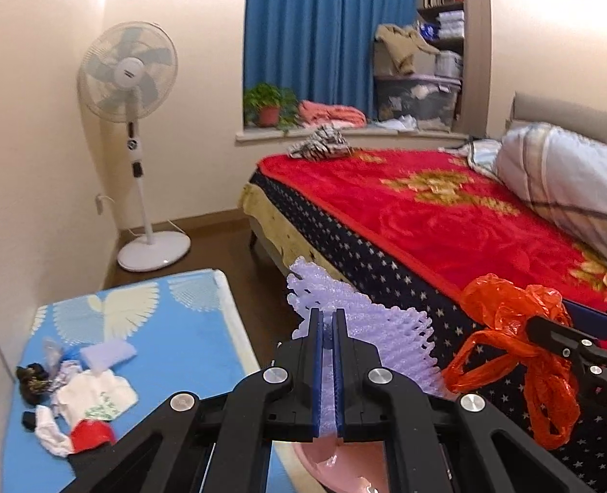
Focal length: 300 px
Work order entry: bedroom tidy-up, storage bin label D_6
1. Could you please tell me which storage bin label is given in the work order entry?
D_6
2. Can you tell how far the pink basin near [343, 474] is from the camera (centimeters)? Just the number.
26.6
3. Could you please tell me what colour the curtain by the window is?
Blue
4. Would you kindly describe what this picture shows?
A black two-fingered gripper holds a lilac net-like sheet over a pink container in a bedroom with a bed, a standing fan, and small items lying on a light blue surface, while an orange plastic bag hangs from another black arm at the right.
